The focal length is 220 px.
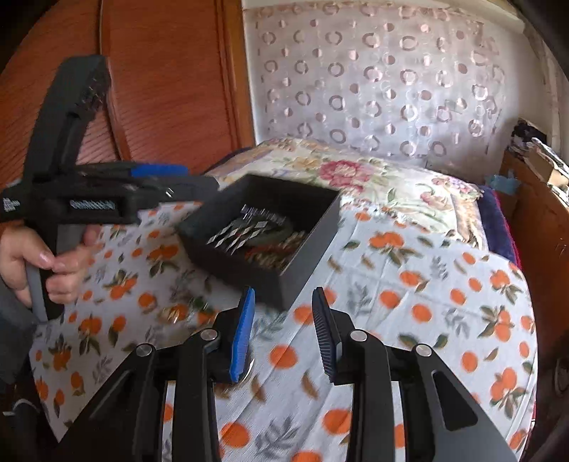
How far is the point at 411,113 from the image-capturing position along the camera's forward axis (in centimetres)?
135.8

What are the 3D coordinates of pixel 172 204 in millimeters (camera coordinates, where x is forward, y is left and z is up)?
(348, 196, 62)

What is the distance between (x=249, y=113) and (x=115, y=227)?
82.92 inches

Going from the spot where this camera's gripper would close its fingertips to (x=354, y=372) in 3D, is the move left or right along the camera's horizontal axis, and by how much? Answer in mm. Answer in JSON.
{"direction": "right", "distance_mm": 24}

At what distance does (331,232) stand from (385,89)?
183.0cm

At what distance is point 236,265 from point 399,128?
193.4 centimetres

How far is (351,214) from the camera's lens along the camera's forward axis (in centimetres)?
28.2

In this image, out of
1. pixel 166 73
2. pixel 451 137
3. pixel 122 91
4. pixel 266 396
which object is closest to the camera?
pixel 266 396

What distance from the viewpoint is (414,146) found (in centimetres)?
152.6

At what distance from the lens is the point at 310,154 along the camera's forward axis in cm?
118.3

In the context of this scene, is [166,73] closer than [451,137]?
Yes

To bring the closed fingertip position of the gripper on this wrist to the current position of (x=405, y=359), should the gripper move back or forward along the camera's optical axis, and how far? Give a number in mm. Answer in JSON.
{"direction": "back", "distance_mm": 65}

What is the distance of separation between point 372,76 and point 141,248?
1951 mm

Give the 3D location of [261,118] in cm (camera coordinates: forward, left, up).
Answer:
(203.9, 22.7, 127.5)

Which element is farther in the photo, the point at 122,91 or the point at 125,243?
the point at 122,91

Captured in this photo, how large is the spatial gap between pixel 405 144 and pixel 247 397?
202.7 cm

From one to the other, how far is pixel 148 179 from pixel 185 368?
0.102m

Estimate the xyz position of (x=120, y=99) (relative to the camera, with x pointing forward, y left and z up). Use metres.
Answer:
(0.543, 0.639, 0.550)

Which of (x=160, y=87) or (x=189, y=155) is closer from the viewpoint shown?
(x=160, y=87)

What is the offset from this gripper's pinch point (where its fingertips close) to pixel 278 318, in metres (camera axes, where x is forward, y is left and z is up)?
(0.049, 0.005, -0.031)

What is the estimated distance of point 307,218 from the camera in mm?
253

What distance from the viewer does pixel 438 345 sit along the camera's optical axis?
0.136 metres

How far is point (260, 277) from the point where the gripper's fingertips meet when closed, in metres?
0.038

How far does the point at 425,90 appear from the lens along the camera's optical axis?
115.9 cm

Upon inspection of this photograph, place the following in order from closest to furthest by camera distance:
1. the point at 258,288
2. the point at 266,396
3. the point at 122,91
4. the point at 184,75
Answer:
the point at 266,396, the point at 258,288, the point at 122,91, the point at 184,75

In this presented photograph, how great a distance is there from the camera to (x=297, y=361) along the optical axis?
14.8 cm

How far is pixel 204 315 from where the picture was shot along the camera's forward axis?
18.4 centimetres
